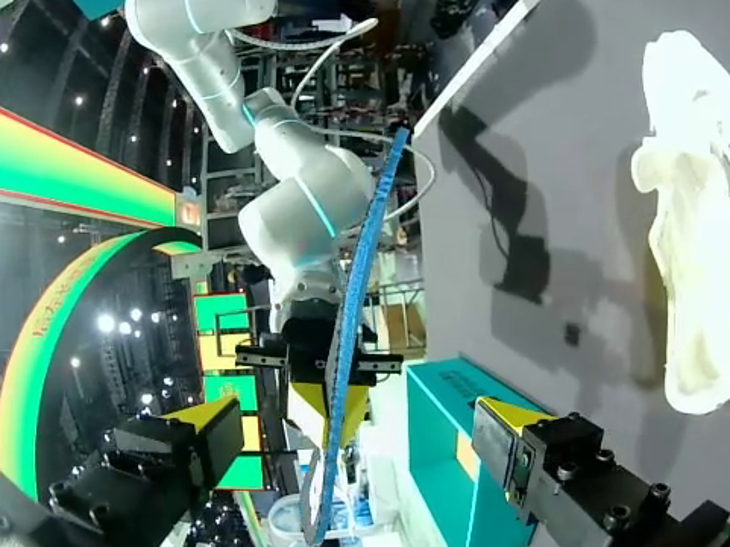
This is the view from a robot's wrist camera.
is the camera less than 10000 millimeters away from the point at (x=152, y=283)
yes
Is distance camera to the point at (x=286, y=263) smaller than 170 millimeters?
no
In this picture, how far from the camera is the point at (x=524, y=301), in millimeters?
469
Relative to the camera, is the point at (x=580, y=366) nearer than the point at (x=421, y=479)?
yes
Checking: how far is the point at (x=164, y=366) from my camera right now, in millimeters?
5009
